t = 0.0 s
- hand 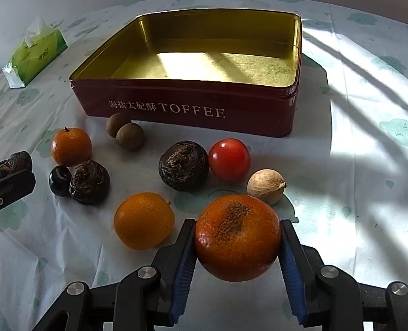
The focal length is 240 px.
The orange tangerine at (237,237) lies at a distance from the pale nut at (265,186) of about 6 cm.
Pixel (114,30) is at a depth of 43 cm.
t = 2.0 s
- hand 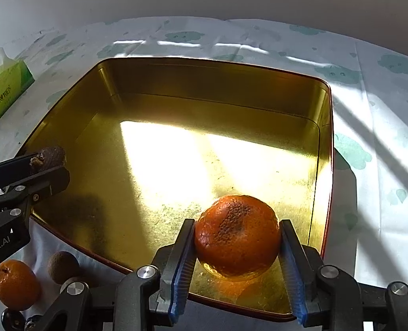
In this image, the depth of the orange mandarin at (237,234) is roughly 10 cm.
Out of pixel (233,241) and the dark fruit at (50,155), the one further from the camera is the dark fruit at (50,155).
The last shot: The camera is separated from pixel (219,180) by 19 cm.
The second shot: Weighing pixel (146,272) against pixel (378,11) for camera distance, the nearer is pixel (146,272).
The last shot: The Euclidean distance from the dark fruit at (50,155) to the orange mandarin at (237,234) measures 15 cm.
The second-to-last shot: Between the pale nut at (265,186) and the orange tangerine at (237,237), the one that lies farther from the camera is the pale nut.
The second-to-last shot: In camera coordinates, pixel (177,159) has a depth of 17 cm.
